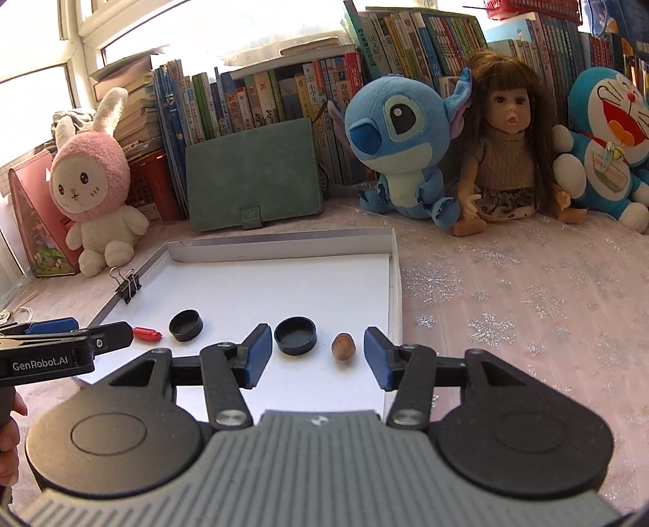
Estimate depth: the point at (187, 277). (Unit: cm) approx. 35.8 cm
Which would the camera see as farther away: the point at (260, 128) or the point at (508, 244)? the point at (260, 128)
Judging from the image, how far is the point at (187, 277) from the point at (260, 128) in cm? approx. 25.0 cm
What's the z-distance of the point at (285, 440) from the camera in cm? approx. 5.0 cm
